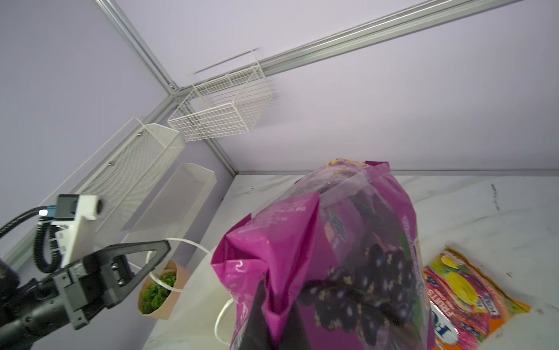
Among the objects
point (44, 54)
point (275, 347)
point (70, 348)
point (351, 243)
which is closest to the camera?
point (275, 347)

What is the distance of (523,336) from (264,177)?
0.729m

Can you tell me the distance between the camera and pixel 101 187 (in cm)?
56.0

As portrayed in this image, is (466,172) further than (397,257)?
Yes

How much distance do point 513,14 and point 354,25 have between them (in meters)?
0.240

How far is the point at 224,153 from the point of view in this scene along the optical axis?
94.3 centimetres

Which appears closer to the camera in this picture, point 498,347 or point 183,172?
point 498,347

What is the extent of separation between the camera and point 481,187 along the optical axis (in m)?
0.532

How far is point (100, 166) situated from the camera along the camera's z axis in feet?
1.883

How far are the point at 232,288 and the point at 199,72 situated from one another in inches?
27.25

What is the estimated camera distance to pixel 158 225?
694mm

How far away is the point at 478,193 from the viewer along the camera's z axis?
1.731ft

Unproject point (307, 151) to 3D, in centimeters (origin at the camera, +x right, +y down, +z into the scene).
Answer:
(9.5, -7.8, 74.7)

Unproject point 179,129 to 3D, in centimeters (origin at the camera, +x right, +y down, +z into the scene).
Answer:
(-28.7, -12.2, 60.2)

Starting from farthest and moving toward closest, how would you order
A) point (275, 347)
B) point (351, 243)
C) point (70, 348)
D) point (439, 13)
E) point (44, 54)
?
1. point (70, 348)
2. point (44, 54)
3. point (439, 13)
4. point (351, 243)
5. point (275, 347)

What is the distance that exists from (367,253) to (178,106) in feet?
2.649

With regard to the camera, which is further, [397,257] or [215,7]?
[215,7]

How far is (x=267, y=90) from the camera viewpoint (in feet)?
1.990

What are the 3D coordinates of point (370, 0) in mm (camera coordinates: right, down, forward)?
(165, -296, 389)

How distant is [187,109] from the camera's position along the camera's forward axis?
768 millimetres

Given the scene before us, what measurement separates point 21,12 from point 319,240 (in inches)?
30.85

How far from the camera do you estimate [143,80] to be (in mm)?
666

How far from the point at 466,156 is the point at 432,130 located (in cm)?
11.5
